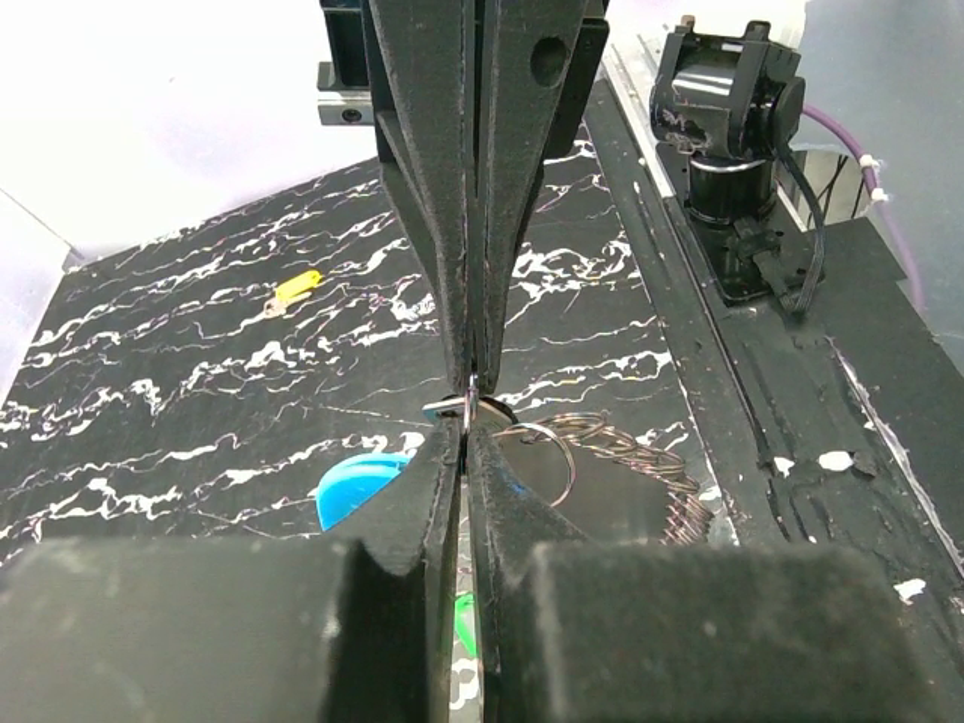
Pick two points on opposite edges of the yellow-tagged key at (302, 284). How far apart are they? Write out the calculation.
Actual span ≈ 5.2 cm
Edges: (276, 297), (321, 276)
Span in pixels = √((321 − 276)² + (297 − 276)²) = 50 px
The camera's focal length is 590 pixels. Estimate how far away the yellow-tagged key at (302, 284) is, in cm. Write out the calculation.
Distance from the camera = focal length × actual span ÷ span in pixels = 590 × 5.2 ÷ 50 = 61.4 cm
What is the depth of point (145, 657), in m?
0.03
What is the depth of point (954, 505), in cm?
31.5
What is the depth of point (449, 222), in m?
0.14
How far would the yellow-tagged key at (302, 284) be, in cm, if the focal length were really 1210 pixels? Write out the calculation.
Distance from the camera = focal length × actual span ÷ span in pixels = 1210 × 5.2 ÷ 50 = 125.8 cm
